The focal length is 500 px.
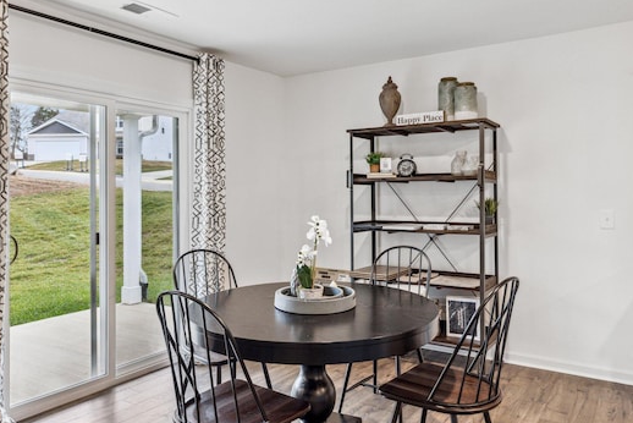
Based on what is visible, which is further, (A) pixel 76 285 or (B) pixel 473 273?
(B) pixel 473 273

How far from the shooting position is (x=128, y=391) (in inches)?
133

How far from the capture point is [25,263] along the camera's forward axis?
3060mm

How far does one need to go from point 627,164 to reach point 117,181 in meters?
3.57

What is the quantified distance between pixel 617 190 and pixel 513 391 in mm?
1567

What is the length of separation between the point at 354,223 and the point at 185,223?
1.41m

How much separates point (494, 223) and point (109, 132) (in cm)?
290

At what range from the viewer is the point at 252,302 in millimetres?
2572

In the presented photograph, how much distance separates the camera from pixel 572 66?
11.8 ft

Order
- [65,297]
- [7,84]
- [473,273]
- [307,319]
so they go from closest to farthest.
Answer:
[307,319] → [7,84] → [65,297] → [473,273]

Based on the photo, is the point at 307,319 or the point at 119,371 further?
the point at 119,371

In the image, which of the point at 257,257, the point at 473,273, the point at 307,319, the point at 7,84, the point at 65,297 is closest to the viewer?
the point at 307,319

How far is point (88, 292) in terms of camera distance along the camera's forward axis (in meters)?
3.40

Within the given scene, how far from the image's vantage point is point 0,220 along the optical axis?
2.71 metres

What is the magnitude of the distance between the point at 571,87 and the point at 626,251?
48.1 inches

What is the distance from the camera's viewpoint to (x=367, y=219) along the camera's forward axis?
14.9ft

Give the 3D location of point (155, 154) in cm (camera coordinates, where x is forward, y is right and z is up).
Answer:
(382, -125, 44)

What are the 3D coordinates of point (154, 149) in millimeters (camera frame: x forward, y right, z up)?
(3806, -1251, 478)

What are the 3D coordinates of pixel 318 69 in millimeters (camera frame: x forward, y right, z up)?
(4676, 16, 1357)

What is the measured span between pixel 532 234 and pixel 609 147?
2.66 ft

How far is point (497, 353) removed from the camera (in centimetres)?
211

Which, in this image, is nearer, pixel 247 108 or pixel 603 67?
pixel 603 67

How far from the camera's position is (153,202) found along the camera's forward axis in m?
3.81
